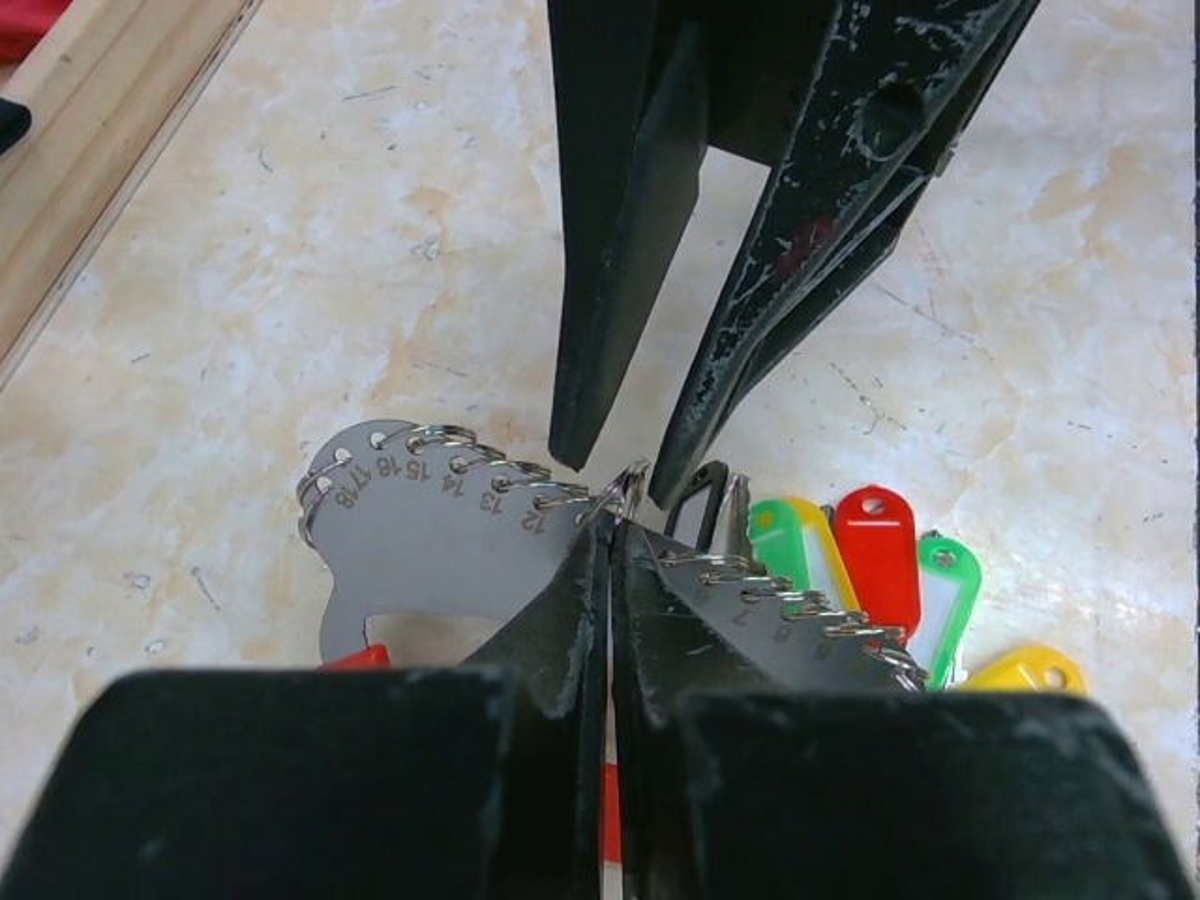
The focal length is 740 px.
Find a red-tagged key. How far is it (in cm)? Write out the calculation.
Position in the image: (872, 524)
Edges: (844, 563), (915, 559)
Size in the image = √((915 - 844)² + (563 - 559)²) = 71 px
Physical size ≈ 2.0 cm
Distance = focal length · physical size / size in the image = 740 · 2.0 / 71 = 20.8 cm
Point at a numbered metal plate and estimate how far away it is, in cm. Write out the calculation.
Position in the image: (415, 535)
Edges: (316, 549), (566, 490)
Size in the image = √((566 - 316)² + (549 - 490)²) = 257 px
Physical size ≈ 5.9 cm
Distance = focal length · physical size / size in the image = 740 · 5.9 / 257 = 17.0 cm
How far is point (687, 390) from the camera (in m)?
0.129
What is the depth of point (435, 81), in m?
0.325
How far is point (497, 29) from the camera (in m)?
0.335
